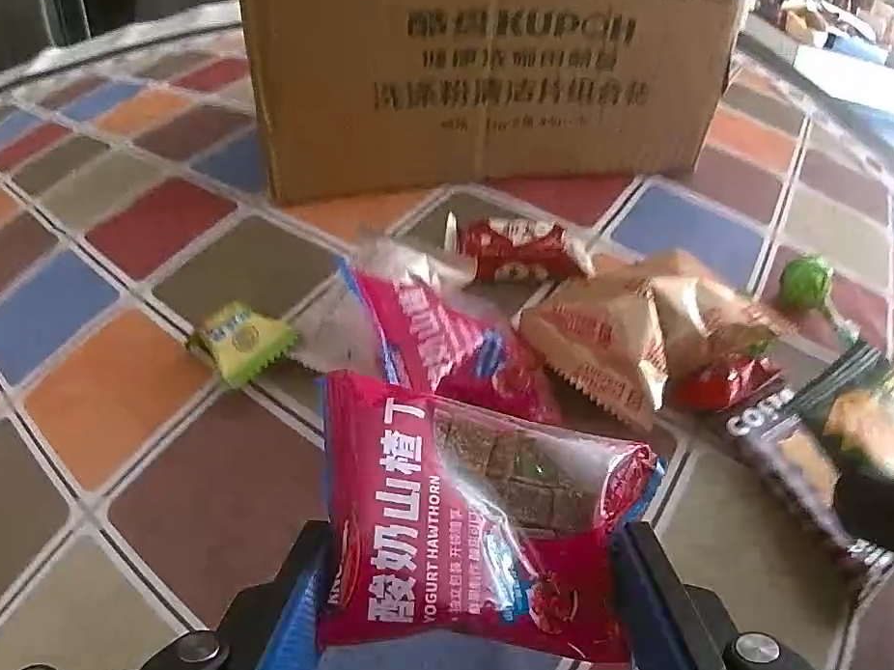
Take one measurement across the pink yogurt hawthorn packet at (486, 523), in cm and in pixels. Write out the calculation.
Actual size ≈ 4.4 cm
Opposite edges: (481, 635), (493, 412)
Size in the image = √((493 − 481)² + (635 − 412)²) = 223 px
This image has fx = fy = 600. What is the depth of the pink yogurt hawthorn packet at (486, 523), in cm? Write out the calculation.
Distance from the camera = focal length × actual size ÷ size in the image = 600 × 4.4 ÷ 223 = 11.8 cm
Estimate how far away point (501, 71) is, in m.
0.237
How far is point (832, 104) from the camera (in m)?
0.425
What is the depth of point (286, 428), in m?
0.192
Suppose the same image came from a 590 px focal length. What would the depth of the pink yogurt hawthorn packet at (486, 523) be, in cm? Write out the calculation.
Distance from the camera = focal length × actual size ÷ size in the image = 590 × 4.4 ÷ 223 = 11.6 cm
